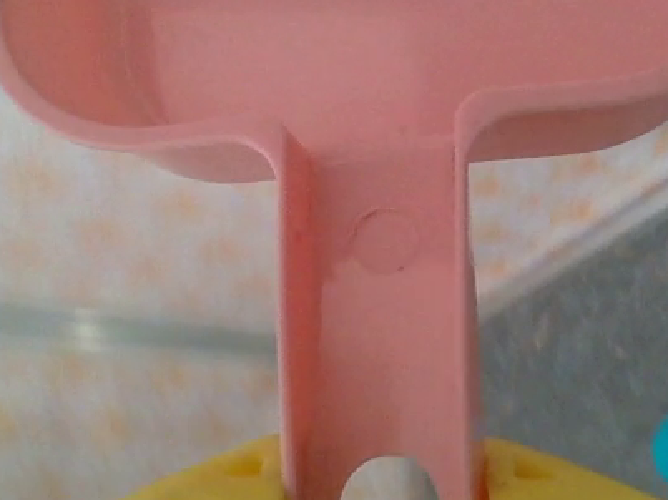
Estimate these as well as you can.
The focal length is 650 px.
> How much farther from the camera is the spot at (409, 35) than the spot at (296, 382) (inches)? Digits only.
1.6
> does the spot at (195, 226) sit further than 10 in away from the lens
yes
> Can you see whether the spot at (617, 455) or the spot at (281, 70) is farther from the camera?
spot at (617, 455)
> What's the camera's distance to the spot at (103, 15) (inches)? Digits only.
5.1
> Distance between the spot at (281, 70) and the spot at (103, 15) please
Report lengths in inches. Digits only.
1.5
> What's the length of the vector from the spot at (195, 226) to the spot at (409, 35) (inches)? Digits only.
21.8
